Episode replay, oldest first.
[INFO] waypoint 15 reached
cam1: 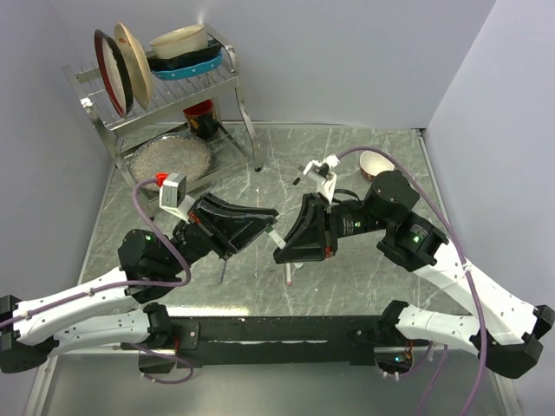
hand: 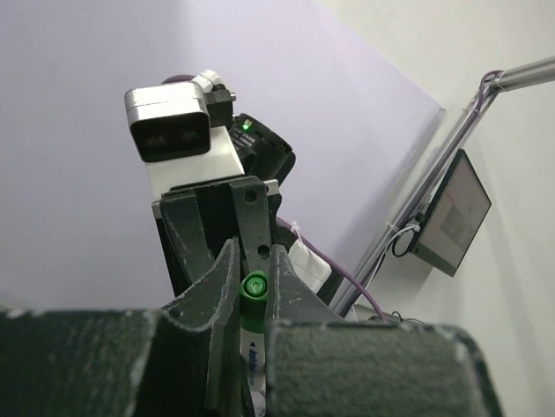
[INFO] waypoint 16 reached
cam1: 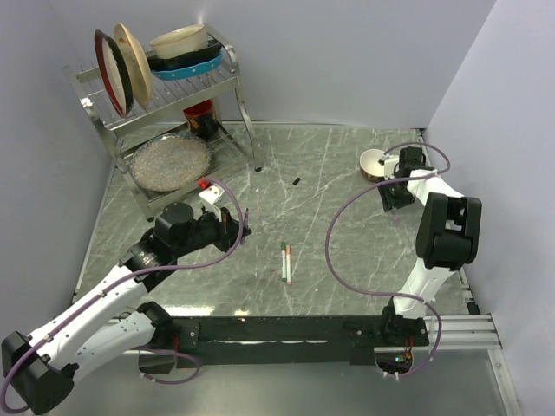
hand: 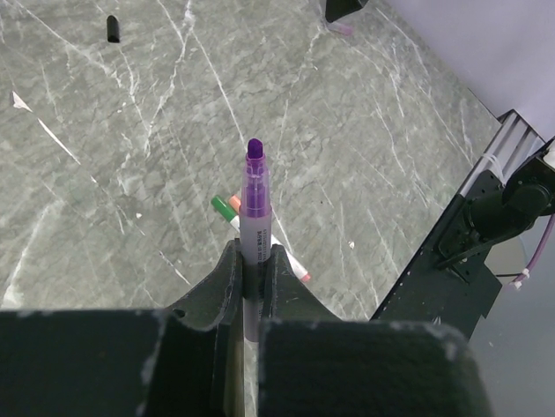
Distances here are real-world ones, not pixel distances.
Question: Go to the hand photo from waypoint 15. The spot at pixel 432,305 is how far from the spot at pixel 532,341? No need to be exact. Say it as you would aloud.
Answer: Thirty-three centimetres

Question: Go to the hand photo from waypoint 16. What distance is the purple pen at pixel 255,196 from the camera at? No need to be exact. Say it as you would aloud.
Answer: Eleven centimetres

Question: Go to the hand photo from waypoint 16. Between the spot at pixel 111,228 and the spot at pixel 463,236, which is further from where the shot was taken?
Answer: The spot at pixel 463,236

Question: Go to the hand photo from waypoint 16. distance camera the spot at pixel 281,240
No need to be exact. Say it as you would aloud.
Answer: Thirty-nine centimetres

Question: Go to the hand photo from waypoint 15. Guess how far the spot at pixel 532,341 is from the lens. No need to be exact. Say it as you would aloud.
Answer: Ninety-eight centimetres

